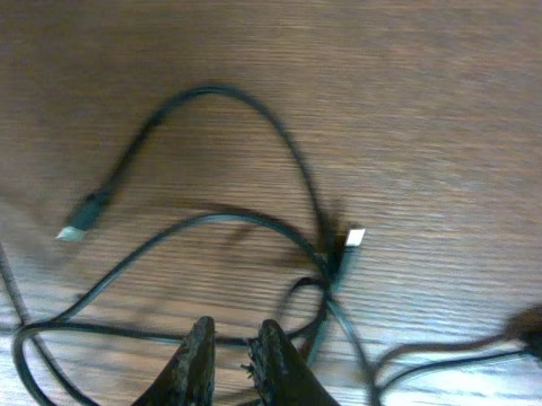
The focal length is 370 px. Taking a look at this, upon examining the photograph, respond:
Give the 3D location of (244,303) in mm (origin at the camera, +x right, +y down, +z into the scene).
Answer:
(-12, 44, 160)

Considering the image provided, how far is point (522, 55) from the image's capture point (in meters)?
0.151

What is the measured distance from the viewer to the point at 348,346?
0.524ft

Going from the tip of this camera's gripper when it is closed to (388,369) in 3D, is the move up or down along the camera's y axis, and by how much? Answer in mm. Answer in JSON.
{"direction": "down", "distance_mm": 36}

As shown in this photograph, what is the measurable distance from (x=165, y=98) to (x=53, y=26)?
6.2 centimetres

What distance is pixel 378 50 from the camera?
0.152 meters

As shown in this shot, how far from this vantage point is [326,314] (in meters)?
0.159

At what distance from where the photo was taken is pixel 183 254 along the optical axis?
0.160 m

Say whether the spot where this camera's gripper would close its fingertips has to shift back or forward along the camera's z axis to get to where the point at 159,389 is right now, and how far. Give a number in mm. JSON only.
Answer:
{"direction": "back", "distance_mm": 37}

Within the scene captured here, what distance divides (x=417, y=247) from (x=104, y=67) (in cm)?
15.6

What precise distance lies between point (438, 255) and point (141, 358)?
0.137 meters

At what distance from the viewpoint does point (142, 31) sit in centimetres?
15.5

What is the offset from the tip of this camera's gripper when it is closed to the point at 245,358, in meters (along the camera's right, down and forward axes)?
(-0.003, 0.034, 0.067)

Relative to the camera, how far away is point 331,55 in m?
0.153

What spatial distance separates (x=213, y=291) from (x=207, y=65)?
9.8 cm

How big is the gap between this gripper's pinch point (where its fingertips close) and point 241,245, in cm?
6.7

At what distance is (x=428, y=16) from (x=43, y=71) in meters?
0.167

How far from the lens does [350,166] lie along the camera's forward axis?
0.156m

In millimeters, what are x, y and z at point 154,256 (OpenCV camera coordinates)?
(-52, 24, 160)

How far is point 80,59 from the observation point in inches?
6.17

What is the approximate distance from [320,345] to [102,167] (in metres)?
0.124

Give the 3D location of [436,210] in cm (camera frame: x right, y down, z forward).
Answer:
(6.7, 0.3, 15.5)
